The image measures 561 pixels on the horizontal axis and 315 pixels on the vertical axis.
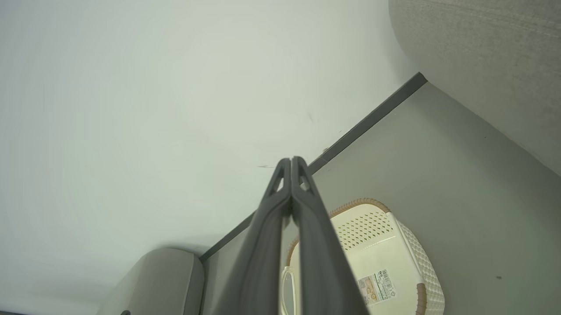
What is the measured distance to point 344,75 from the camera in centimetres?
57.2

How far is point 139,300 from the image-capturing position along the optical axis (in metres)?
0.74

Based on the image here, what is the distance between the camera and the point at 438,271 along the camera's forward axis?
1.301 ft

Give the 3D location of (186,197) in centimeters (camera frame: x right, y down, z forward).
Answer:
(-39.5, 18.1, 90.5)

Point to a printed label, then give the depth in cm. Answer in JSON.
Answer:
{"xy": [376, 286], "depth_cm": 46.4}

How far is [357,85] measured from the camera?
59.4cm

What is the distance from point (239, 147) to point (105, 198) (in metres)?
0.65

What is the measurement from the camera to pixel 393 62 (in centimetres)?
55.3

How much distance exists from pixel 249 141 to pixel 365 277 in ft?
1.64

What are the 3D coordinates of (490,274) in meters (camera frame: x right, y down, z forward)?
(0.349, 0.200, 0.338)

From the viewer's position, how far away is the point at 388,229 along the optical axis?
461 mm

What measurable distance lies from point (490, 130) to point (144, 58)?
79.7 centimetres

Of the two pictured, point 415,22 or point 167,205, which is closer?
point 415,22

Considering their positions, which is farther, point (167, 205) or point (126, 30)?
point (167, 205)

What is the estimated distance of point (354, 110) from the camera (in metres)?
0.65

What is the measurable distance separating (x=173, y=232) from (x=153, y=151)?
1.789 ft

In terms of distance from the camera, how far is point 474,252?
369 millimetres

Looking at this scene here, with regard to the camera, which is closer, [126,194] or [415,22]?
[415,22]
